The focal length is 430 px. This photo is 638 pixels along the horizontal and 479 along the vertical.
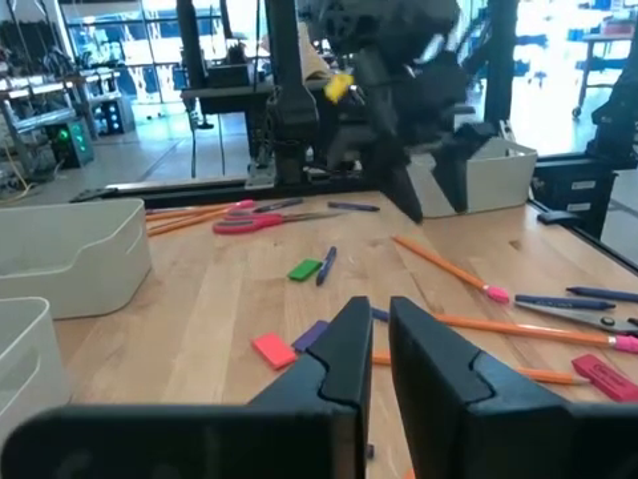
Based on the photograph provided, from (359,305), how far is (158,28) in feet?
16.79

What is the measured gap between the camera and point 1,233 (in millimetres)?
509

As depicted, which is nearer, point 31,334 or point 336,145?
point 31,334

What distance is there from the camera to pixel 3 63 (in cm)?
393.1

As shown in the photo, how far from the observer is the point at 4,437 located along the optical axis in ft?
0.88

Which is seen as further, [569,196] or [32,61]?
[32,61]

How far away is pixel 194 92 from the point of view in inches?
47.86

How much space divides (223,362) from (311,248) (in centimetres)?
22.6

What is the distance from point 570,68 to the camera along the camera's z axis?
13.021 feet

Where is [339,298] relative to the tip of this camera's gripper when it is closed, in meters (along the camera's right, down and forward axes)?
(0.006, 0.041, 0.338)

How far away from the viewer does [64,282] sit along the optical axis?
0.41m

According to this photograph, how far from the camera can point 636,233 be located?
221.2cm

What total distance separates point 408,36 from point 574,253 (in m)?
0.32

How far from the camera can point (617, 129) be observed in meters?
0.76

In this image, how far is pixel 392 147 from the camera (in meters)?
0.41

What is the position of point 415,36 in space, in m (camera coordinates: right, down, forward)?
(0.094, -0.197, 0.413)

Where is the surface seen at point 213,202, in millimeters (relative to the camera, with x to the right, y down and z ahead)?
(-181, -63, 755)

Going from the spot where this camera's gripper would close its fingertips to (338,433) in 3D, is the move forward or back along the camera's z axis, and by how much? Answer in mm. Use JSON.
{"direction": "back", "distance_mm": 72}

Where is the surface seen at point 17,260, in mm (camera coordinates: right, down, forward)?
(-354, 24, 521)

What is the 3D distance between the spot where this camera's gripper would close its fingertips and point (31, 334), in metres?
0.28

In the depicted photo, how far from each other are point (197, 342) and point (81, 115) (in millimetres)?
5126

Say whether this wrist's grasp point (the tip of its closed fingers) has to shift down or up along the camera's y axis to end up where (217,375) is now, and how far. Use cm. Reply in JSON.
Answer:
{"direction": "down", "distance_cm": 9.1}

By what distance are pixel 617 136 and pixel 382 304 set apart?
64.7cm

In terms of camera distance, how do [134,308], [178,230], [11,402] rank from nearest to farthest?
[11,402]
[134,308]
[178,230]

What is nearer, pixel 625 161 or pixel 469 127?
pixel 469 127

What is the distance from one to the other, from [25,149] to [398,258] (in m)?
4.65

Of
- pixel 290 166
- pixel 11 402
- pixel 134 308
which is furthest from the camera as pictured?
pixel 290 166
